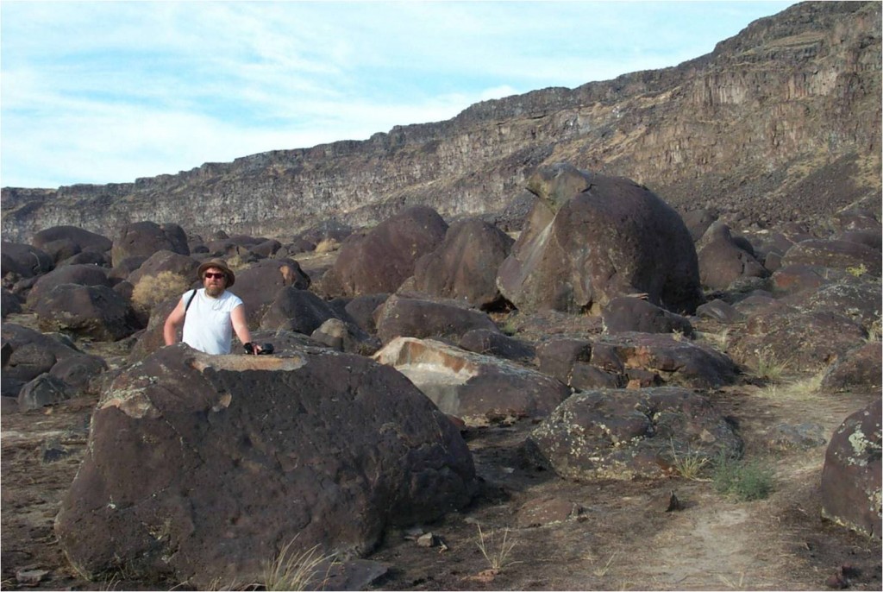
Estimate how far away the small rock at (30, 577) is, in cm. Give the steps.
Edges: (15, 577), (49, 576)
Real span ≈ 15.7 cm
Span in the image = sqrt((49 - 15)^2 + (577 - 576)^2) = 34 px
Focal length ≈ 940 px
Distance = focal length * real span / span in the image = 940 * 15.7 / 34 = 434.1 cm
